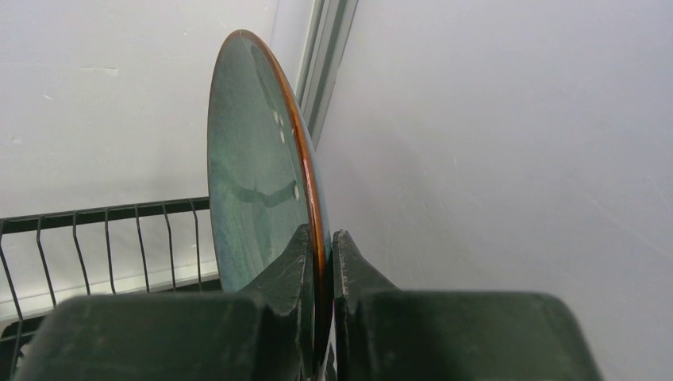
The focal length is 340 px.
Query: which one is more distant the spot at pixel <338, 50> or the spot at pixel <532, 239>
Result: The spot at pixel <338, 50>
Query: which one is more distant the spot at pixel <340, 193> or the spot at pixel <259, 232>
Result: The spot at pixel <340, 193>
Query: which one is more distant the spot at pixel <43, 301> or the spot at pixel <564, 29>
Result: The spot at pixel <43, 301>
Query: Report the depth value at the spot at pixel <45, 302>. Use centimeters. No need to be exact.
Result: 46 centimetres
